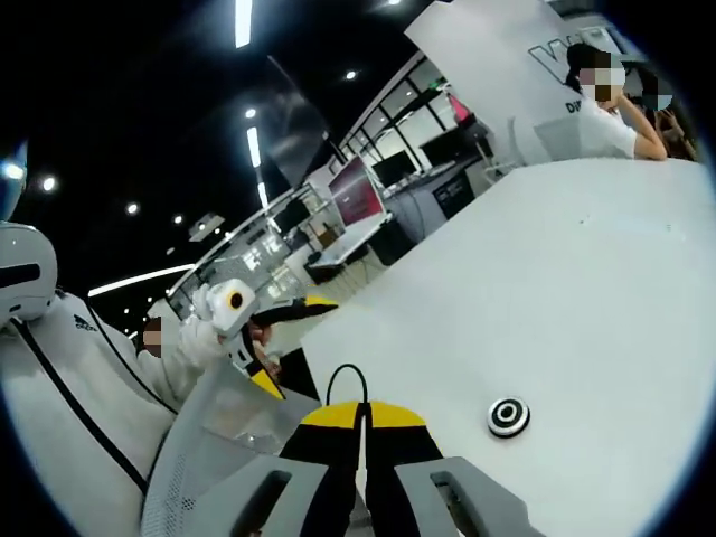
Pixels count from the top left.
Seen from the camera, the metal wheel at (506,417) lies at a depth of sixteen centimetres.
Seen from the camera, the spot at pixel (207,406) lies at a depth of twenty-five centimetres.
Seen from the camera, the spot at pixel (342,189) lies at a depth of ninety centimetres.
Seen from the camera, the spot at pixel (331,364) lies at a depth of forty-five centimetres.
